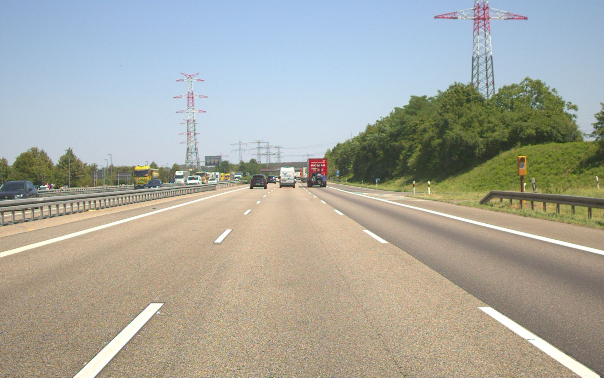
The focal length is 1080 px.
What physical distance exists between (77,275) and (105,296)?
2843 millimetres

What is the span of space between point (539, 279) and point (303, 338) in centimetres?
669

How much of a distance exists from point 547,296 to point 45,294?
248 inches

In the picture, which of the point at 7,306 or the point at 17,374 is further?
the point at 7,306

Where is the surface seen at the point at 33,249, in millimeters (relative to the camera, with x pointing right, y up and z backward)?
(-5295, -1258, -21386)

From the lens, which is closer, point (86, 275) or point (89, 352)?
point (89, 352)

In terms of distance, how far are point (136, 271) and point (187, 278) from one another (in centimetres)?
143

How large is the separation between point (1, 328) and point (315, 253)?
1062cm

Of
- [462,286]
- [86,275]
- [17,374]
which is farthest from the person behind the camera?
[86,275]

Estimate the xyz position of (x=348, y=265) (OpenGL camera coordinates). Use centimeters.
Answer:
(81, -134, -1808)

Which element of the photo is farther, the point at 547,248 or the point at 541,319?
the point at 547,248

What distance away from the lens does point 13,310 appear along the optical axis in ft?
39.7

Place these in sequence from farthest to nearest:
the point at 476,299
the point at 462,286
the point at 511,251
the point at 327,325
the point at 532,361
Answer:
the point at 511,251 → the point at 462,286 → the point at 476,299 → the point at 327,325 → the point at 532,361

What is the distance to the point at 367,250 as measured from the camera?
21.8 m

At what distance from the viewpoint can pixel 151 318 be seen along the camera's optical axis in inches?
444

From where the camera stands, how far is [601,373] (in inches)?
326

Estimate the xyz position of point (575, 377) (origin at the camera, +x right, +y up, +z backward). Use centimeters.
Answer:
(209, -145, -818)

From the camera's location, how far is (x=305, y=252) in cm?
2126

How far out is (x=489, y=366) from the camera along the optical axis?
8663 millimetres

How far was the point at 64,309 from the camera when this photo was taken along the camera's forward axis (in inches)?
478

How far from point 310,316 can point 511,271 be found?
6.43 metres

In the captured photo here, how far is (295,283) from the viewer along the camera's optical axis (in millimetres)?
15077

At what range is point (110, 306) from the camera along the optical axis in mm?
12302
